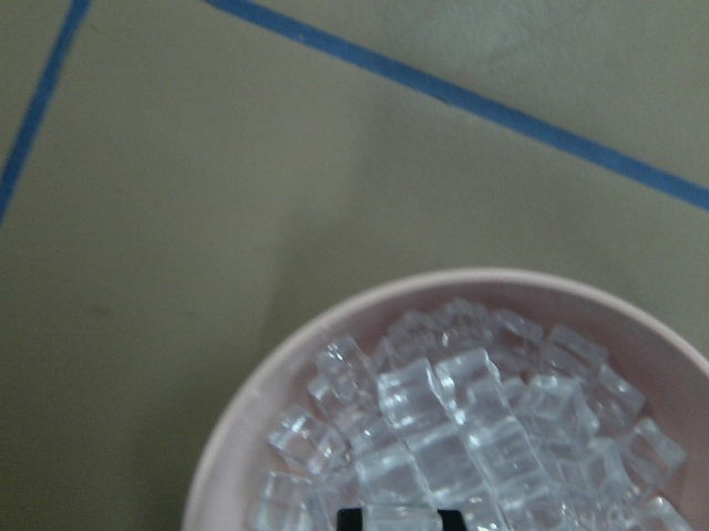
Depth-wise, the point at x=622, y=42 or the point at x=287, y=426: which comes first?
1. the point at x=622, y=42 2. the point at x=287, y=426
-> 2.
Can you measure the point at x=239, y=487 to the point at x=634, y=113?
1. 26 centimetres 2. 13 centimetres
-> 1.
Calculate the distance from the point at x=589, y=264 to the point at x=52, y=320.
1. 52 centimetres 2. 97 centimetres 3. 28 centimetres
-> 3.
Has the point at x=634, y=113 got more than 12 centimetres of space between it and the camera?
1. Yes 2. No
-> 1.
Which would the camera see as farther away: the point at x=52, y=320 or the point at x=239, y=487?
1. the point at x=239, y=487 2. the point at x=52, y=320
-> 2.
